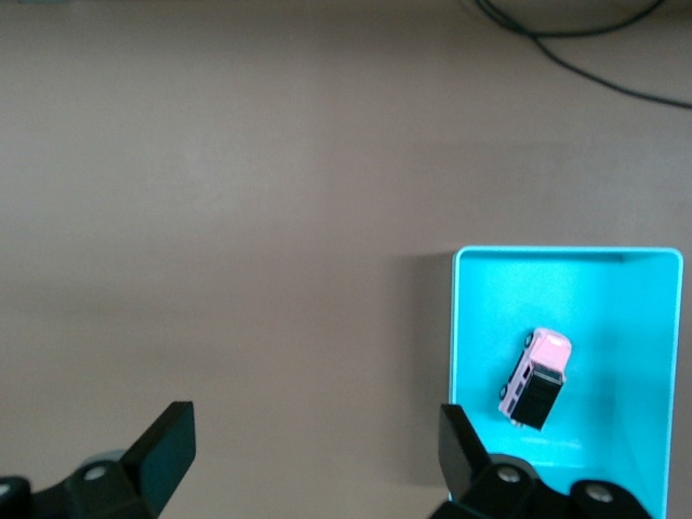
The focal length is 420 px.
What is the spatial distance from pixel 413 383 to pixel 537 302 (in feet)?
0.670

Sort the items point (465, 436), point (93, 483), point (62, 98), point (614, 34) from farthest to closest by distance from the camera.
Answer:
point (62, 98), point (614, 34), point (465, 436), point (93, 483)

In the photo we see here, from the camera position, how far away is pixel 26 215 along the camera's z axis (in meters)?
0.638

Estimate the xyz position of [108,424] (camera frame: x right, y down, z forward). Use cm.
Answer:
(-37.9, 25.8, 65.5)

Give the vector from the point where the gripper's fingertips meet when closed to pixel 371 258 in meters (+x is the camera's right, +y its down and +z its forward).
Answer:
(0.042, -0.063, 0.419)

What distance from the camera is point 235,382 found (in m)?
0.623

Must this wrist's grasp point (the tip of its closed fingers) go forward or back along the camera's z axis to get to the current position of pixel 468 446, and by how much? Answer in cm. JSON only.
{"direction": "back", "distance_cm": 4.5}

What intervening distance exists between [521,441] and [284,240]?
43.9cm

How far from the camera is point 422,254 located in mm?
574

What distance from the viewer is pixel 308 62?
56.7 cm

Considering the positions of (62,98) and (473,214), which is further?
(62,98)

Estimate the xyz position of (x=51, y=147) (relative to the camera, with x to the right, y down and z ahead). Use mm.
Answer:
(-447, -171, 623)

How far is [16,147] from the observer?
2.064 feet

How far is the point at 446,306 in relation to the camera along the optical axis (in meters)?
0.577

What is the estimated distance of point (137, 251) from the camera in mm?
622

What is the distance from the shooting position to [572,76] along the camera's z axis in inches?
20.88

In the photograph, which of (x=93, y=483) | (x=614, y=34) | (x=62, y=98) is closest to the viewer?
(x=93, y=483)

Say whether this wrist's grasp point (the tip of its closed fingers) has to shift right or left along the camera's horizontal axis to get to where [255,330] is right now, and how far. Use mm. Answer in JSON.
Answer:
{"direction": "left", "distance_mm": 125}

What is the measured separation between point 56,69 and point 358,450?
0.714 m

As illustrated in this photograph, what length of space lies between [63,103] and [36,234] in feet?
0.665

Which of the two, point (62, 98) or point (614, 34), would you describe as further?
point (62, 98)

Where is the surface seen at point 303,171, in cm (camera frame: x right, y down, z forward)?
(-6.3, -12.5, 58.2)

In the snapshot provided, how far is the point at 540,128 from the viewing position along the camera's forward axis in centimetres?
54.1

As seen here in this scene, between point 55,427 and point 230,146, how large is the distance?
534 mm

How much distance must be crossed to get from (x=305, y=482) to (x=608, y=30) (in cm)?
74.3

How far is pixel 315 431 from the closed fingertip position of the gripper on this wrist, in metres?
0.493
